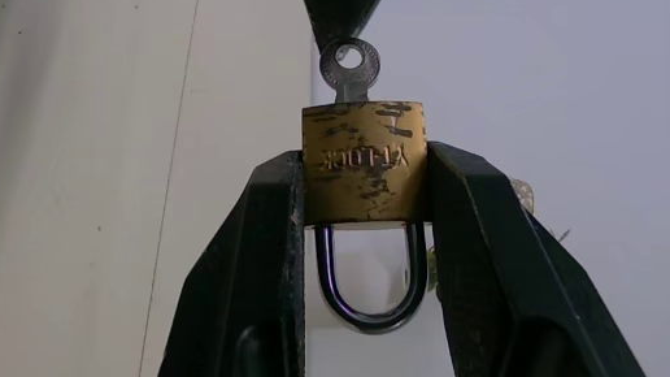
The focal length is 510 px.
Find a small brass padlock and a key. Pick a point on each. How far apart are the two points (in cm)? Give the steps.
Small brass padlock: pixel (362, 161), depth ≈ 9.4 cm
Key: pixel (349, 72), depth ≈ 11.6 cm
Difference in the image plane ≈ 1.8 cm
Depth difference = 11.6 - 9.4 = 2.2 cm
Distance = √(difference in the image plane² + depth difference²) = √(1.8² + 2.2²) = 2.8 cm
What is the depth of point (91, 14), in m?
0.270
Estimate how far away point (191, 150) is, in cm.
35.9
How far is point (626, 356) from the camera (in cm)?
5.8
